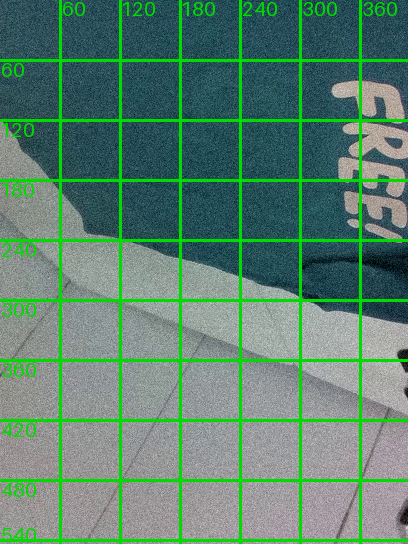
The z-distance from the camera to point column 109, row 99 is 50.4 cm.
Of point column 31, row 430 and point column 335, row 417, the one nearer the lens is point column 335, row 417.
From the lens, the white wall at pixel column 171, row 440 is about 96.9 cm away.
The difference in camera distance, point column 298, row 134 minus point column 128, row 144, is -14.7 cm.
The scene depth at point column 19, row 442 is 104.3 cm.
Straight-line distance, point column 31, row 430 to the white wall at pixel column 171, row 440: 29.9 cm.
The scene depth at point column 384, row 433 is 87.9 cm.
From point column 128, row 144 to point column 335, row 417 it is 61.7 cm.
